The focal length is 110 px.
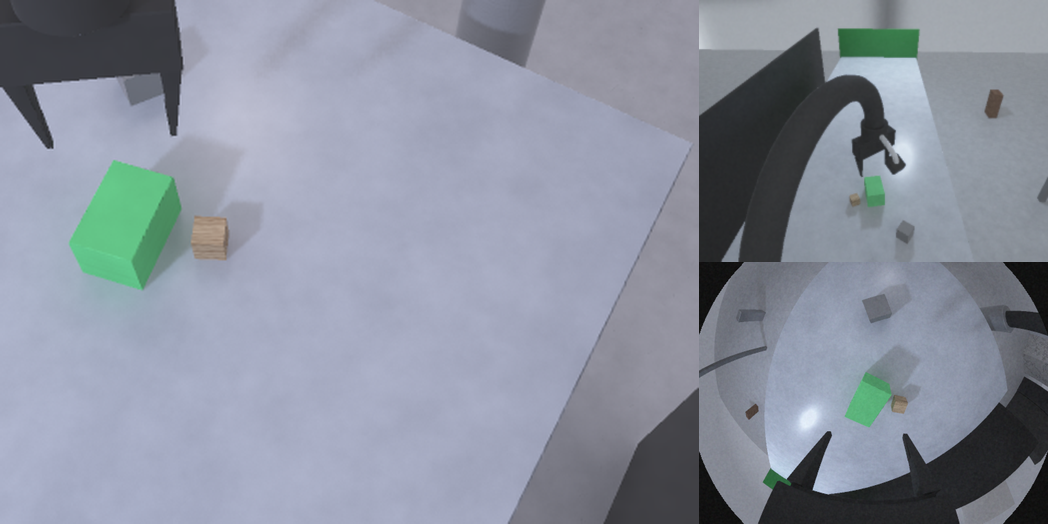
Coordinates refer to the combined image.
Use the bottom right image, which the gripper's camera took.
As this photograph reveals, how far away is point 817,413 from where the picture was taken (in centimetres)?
28.8

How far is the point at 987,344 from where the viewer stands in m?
0.17

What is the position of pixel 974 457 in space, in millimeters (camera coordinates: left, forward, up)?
(-478, 332, -303)

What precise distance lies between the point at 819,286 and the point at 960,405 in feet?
1.51

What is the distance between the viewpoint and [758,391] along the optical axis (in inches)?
44.48

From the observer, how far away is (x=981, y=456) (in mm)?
298

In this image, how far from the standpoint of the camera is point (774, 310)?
66.7 centimetres

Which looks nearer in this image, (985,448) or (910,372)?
(910,372)

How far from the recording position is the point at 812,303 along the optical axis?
16.7 centimetres

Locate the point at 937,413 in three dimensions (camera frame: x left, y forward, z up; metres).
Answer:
(-0.170, 0.270, -0.054)

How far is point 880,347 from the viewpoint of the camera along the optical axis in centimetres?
20.9

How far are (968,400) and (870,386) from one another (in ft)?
0.94

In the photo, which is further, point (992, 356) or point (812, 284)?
point (992, 356)

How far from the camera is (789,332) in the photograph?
0.19 meters

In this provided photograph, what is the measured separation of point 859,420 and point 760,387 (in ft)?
6.15

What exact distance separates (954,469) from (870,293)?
2.413 ft
